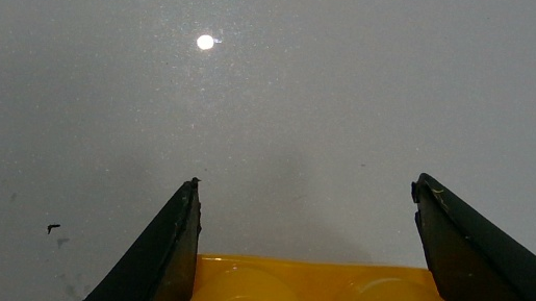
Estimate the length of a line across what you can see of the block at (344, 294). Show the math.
Real size ≈ 4.7 cm
Opposite edges: (193, 294), (439, 294)
Apparent size = 439 - 193 = 246 px
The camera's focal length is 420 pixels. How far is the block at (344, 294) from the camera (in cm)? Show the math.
Depth = focal length × real size / apparent size = 420 × 4.7 / 246 = 8.0 cm
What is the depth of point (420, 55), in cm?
16.7
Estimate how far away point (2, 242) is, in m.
0.14
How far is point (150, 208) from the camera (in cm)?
14.0
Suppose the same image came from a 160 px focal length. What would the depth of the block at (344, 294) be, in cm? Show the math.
Depth = focal length × real size / apparent size = 160 × 4.7 / 246 = 3.1 cm
